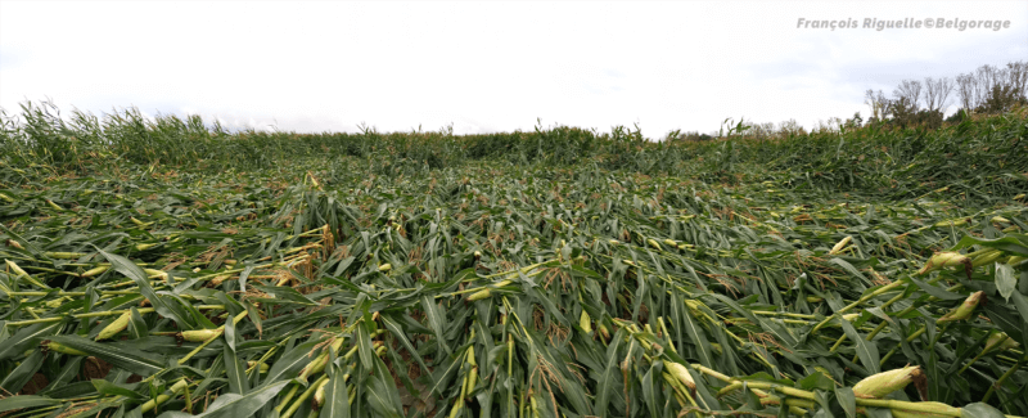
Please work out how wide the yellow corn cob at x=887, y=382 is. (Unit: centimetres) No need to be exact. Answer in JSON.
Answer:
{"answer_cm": 7}
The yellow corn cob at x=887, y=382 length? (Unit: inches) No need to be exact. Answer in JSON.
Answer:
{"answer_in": 9}
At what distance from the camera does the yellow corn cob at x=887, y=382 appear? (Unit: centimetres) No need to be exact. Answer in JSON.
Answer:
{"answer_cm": 119}
